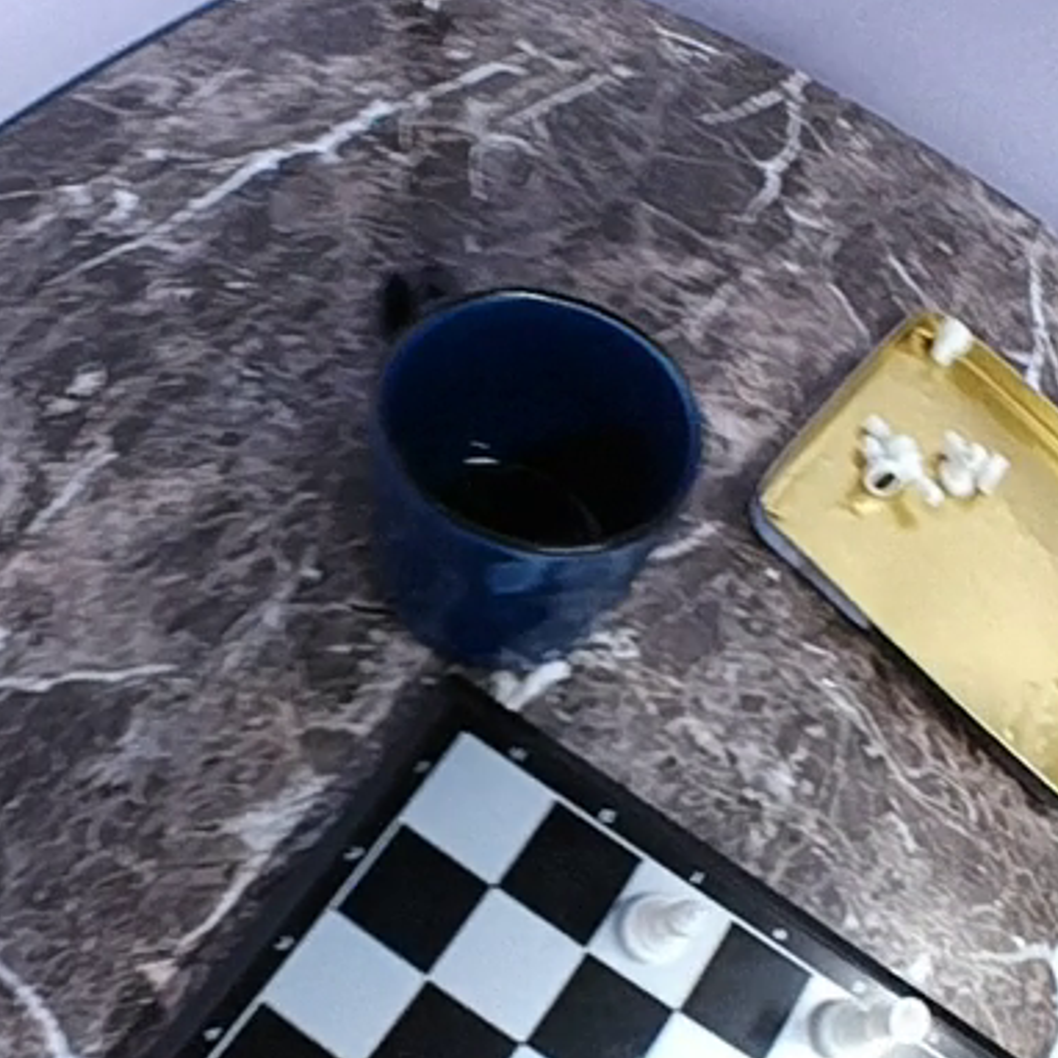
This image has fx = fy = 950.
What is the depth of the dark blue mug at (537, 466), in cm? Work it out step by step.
Physical size ≈ 10.9 cm
Endpoints: (537, 292), (537, 660)
Size in pixels = 660 − 292 = 368 px
Distance from the camera = focal length × physical size / size in pixels = 950 × 10.9 / 368 = 28.1 cm
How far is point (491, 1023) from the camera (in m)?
0.24
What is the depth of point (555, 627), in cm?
27.0
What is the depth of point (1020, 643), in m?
0.32
